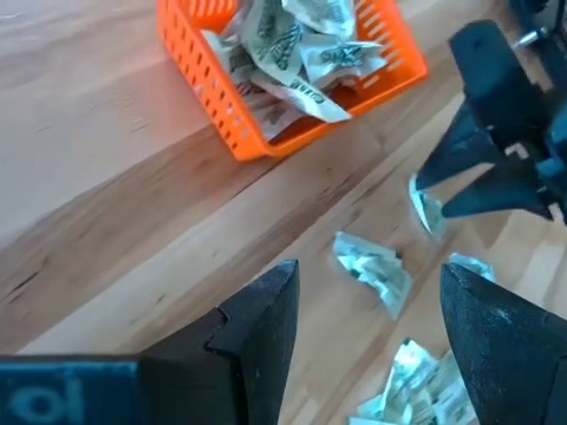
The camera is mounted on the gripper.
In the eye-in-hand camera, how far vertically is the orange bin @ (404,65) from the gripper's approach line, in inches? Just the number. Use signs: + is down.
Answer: -2.5
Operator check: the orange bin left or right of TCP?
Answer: right
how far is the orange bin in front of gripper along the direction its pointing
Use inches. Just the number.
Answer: 7.8
